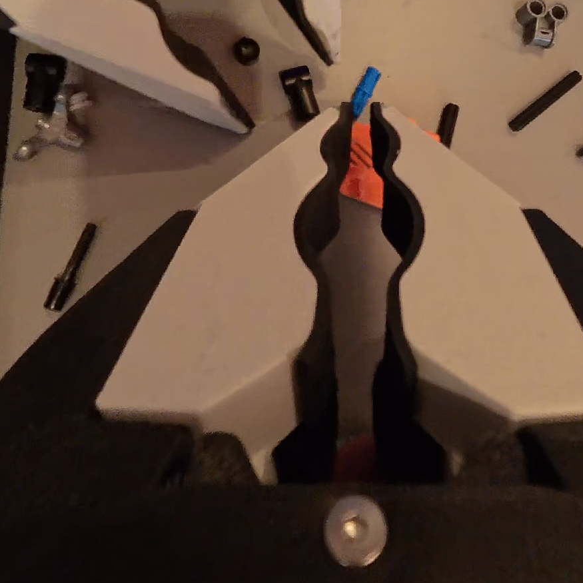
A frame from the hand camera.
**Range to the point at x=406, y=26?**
15.6 centimetres.

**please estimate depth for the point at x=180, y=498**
6.0 centimetres.

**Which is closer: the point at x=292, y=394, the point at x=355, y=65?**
The point at x=292, y=394.

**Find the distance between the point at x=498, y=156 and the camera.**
16.1 centimetres.

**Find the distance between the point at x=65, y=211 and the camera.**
15.5 centimetres.

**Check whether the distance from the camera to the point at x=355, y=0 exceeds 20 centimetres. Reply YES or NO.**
NO.

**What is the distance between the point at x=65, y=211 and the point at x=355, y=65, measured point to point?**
9.3 centimetres.

